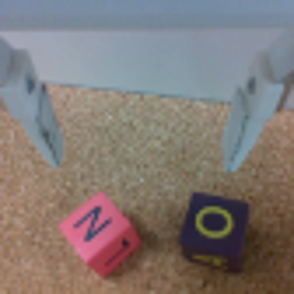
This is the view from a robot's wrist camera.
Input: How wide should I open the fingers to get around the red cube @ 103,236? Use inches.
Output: ~1.3 inches
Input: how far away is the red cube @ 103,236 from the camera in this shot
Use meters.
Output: ~0.222 meters
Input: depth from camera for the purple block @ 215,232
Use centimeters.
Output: ~21.2 centimeters
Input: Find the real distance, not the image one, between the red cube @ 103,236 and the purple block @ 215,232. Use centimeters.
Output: ~6.7 centimeters
